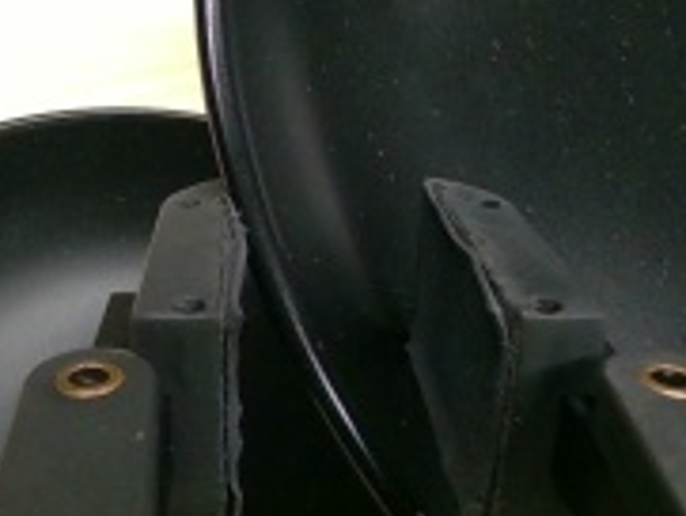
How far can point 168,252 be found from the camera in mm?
86

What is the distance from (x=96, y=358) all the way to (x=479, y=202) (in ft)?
0.167

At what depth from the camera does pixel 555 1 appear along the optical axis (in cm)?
17.3

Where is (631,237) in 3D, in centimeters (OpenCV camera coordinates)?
(5.4, -0.4, 16.1)

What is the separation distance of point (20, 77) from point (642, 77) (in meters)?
0.179

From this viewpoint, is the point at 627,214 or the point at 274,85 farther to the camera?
the point at 627,214

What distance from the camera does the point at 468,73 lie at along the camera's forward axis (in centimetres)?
15.7

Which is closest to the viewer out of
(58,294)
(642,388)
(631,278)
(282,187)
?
(642,388)

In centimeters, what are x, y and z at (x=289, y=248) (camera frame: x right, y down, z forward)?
(-0.7, -0.1, 10.0)

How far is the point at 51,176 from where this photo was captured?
190 mm

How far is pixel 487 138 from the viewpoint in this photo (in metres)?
0.153

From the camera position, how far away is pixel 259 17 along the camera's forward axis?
0.118 metres

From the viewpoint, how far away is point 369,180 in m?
0.127

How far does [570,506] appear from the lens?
0.254 ft

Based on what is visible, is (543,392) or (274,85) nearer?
(543,392)

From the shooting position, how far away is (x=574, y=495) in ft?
0.252

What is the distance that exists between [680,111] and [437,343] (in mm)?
108

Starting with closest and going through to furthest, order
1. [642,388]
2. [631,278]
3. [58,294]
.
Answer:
[642,388], [631,278], [58,294]

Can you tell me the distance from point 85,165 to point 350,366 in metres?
0.119

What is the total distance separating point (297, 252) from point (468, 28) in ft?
0.261

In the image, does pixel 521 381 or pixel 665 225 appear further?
pixel 665 225

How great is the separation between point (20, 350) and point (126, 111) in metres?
0.062

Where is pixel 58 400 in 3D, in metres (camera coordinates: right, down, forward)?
(-0.023, 0.012, 0.066)
